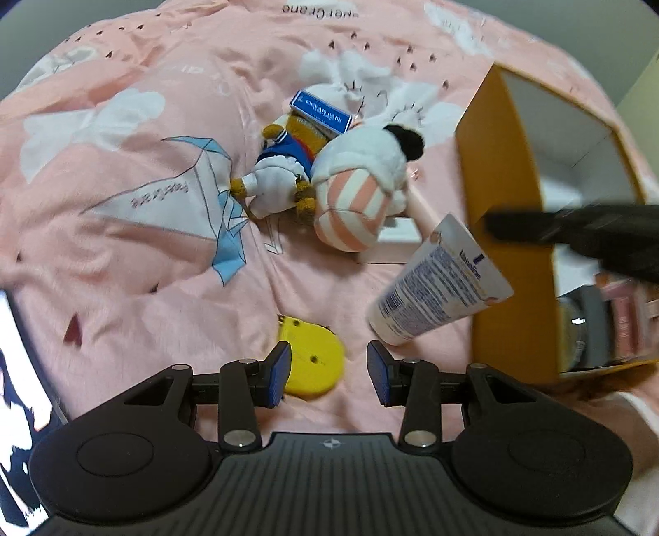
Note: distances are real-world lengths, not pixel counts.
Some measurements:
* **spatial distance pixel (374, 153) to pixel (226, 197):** 113mm
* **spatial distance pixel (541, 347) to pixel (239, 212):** 230mm
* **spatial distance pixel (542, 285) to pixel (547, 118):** 253mm
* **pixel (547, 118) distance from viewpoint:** 267mm
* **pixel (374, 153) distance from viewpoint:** 216mm
